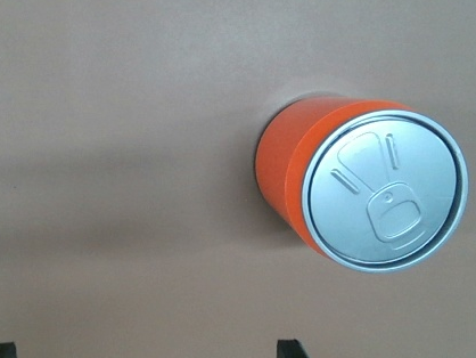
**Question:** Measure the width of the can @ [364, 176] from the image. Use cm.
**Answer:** About 16.2 cm across.

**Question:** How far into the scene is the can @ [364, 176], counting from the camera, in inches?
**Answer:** 16.7 in from the camera.

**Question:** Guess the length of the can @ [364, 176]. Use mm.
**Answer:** around 243 mm

